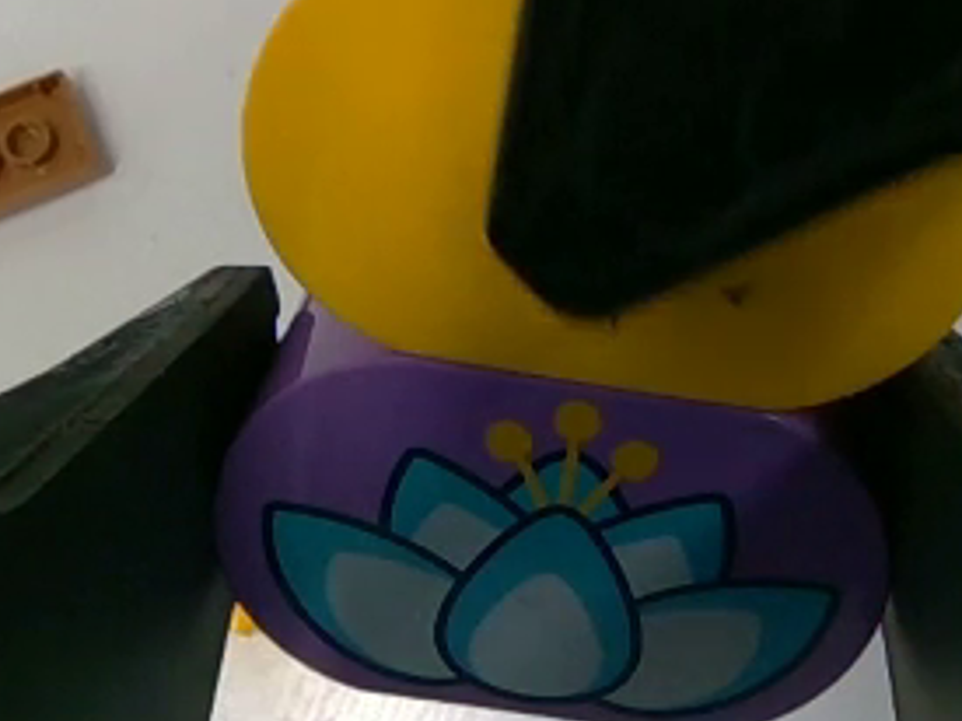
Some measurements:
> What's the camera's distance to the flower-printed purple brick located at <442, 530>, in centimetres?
Approximately 12.2 cm.
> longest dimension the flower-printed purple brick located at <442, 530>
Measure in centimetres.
Best guess, 6.1 cm.
